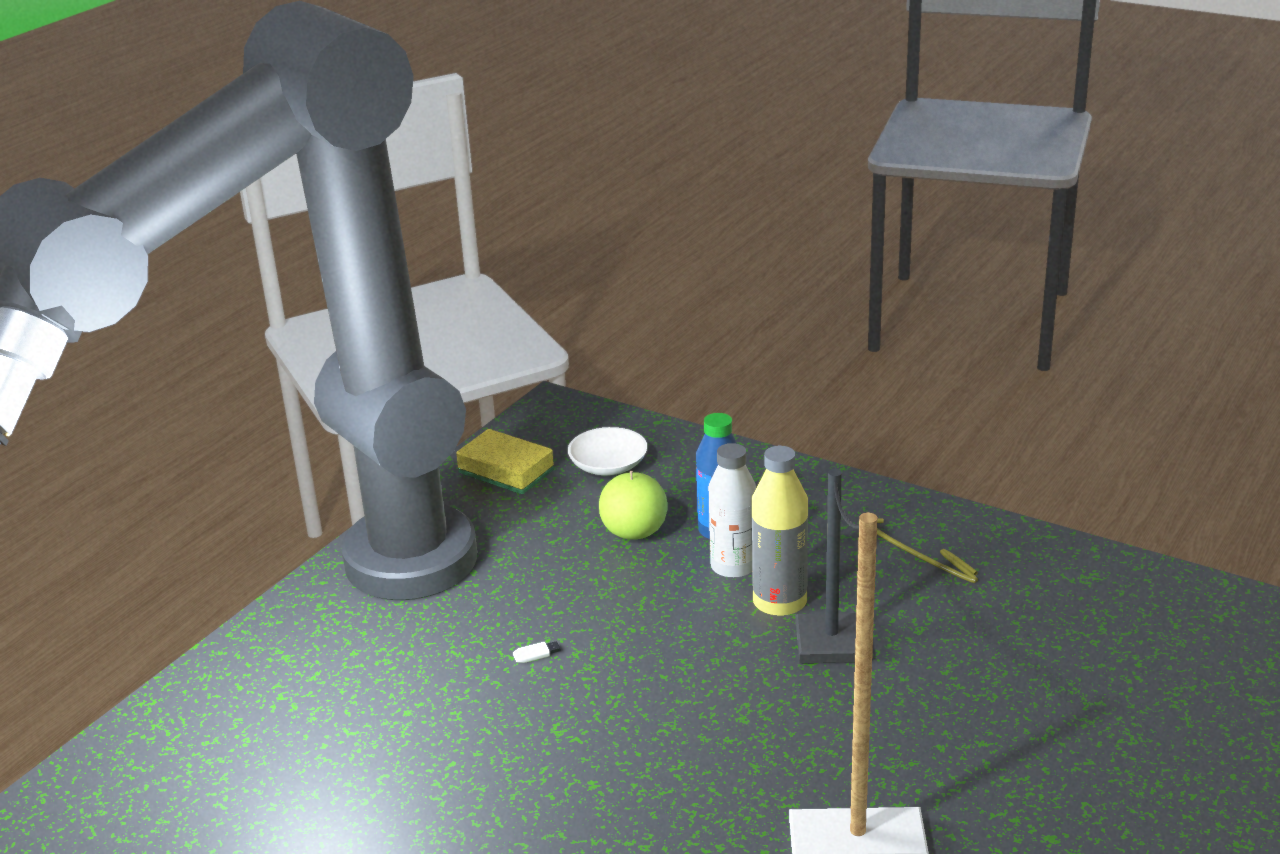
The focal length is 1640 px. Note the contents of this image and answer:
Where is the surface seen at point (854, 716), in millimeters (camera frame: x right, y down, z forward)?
(174, 234, 1327)

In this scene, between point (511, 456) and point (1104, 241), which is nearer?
point (511, 456)

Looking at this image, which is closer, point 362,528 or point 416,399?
point 416,399

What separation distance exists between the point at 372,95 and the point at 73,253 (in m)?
0.298

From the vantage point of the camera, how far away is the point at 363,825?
144.7 centimetres

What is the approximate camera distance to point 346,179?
1.506 m

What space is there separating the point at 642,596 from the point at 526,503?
0.744 ft

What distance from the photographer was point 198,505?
3312 mm

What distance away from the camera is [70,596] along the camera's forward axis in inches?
120.61

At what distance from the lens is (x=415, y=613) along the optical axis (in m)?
1.708

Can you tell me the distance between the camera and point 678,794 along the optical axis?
1463 mm

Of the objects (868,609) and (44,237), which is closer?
(868,609)

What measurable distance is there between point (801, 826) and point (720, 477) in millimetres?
411

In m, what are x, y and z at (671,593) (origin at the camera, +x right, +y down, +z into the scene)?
(0.033, 0.174, 1.718)

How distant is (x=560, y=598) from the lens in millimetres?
1719

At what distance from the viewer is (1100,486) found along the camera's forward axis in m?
3.226

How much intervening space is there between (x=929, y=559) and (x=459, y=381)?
1207 millimetres

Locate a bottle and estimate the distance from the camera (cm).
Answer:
[731, 513], 169.6 cm
